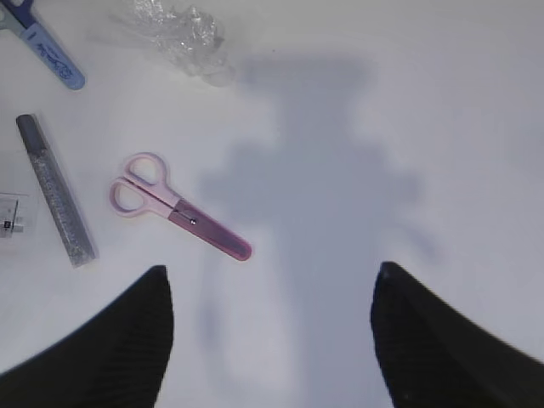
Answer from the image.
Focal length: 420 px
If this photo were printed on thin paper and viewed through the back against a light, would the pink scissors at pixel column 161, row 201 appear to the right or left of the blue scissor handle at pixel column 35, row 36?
left
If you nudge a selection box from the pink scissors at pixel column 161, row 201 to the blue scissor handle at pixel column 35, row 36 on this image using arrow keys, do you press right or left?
left
